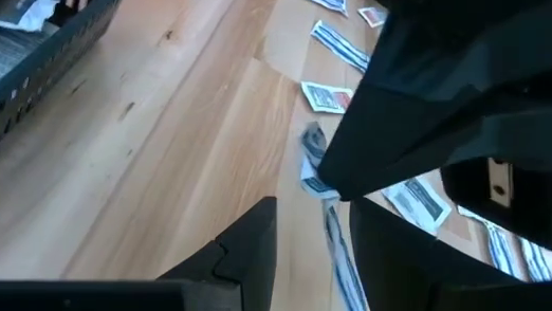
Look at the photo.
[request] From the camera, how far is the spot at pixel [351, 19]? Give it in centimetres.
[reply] 41.9 cm.
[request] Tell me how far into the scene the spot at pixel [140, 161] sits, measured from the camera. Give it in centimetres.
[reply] 17.6 cm.
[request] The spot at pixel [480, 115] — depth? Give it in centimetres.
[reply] 10.5 cm.
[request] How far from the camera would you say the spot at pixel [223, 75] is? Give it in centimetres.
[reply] 24.5 cm.
